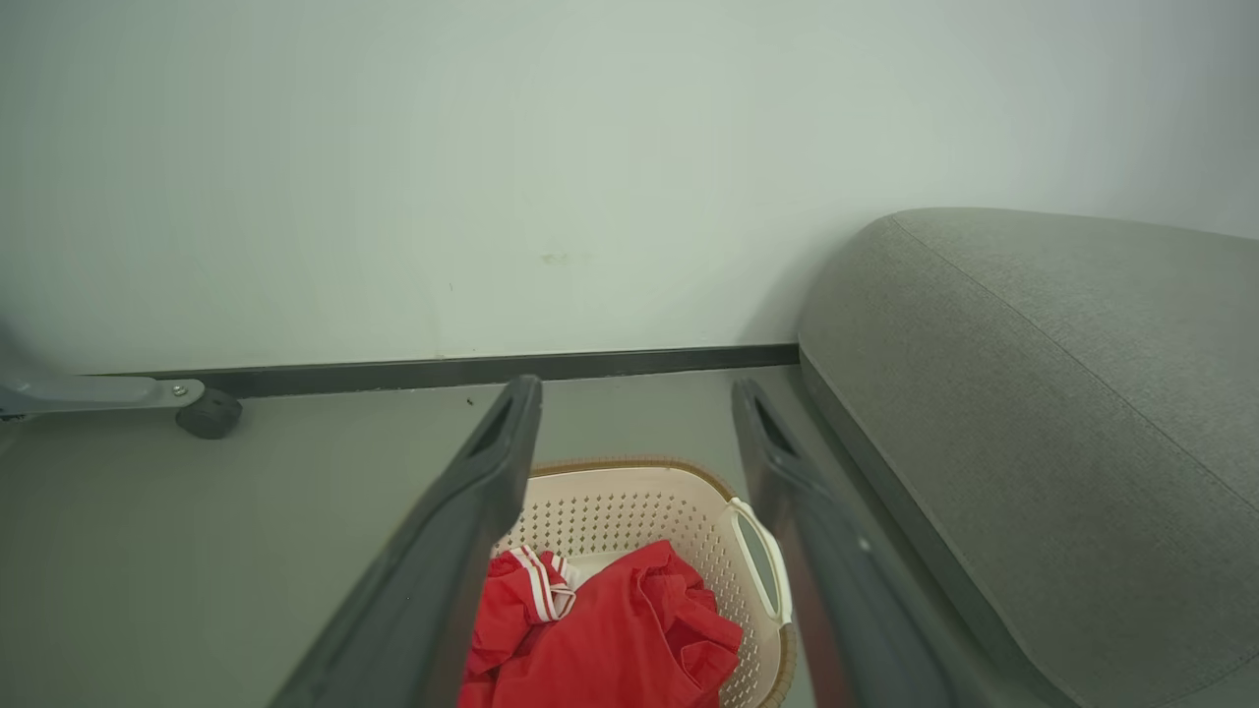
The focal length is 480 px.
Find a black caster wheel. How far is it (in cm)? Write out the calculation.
Position in the image: (208, 416)
Opposite edges: (190, 433), (233, 397)
Apparent span = sqrt((233 - 190)**2 + (433 - 397)**2) = 56 px
True span ~ 6.5 cm
Depth = focal length * true span / apparent span = 480 * 6.5 / 56 = 55.7 cm
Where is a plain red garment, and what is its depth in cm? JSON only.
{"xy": [640, 650], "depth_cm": 37.5}
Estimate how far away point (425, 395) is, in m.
0.65
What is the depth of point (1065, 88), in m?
0.57
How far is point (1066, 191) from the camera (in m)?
0.70
